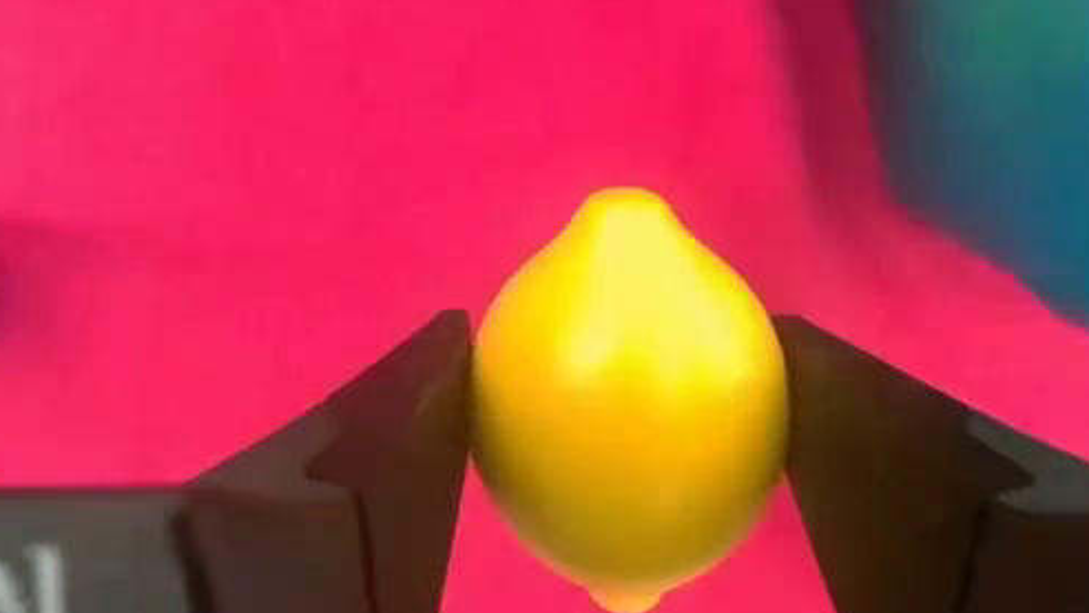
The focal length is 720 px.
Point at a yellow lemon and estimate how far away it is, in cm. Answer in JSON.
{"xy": [629, 359], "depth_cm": 8.3}
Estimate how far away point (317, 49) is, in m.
0.13
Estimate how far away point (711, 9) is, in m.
0.14
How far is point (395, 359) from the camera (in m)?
0.09
